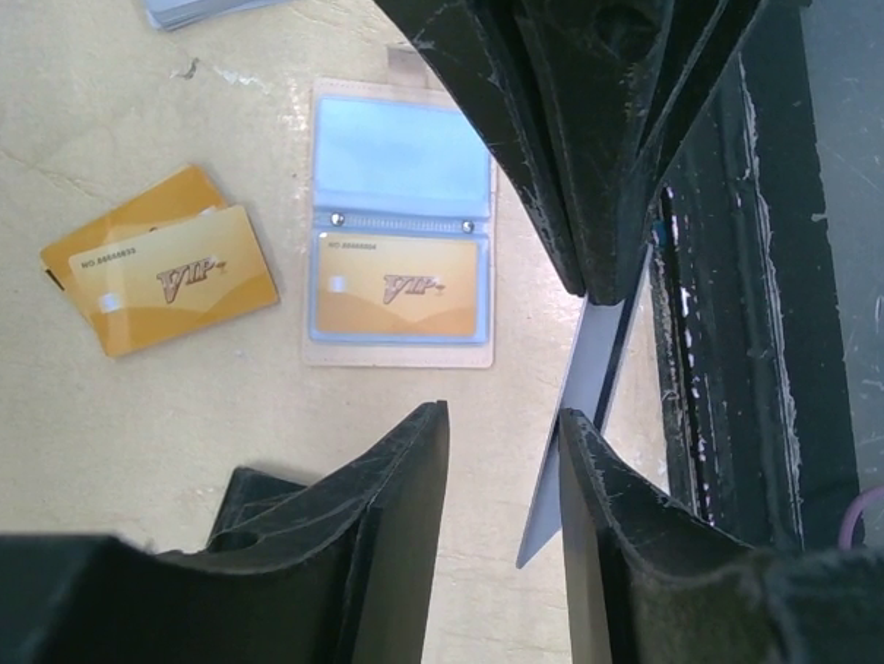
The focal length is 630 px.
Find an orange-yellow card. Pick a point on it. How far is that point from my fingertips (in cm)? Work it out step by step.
Where the fingertips would meet: pixel (501, 421), depth ≈ 14.8 cm
Orange-yellow card: pixel (176, 280), depth ≈ 31.7 cm
Ahead = object depth - fingertip depth = 31.7 - 14.8 = 16.9 cm
Right of the fingertips ≈ -17.5 cm
Down from the fingertips ≈ -4.4 cm
Straight-line distance = √(ahead² + right² + down²) = √(16.9² + (-17.5)² + (-4.4)²) = 24.7 cm
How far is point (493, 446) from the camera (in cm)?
36.3
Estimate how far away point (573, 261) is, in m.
0.14
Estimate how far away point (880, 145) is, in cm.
43.5
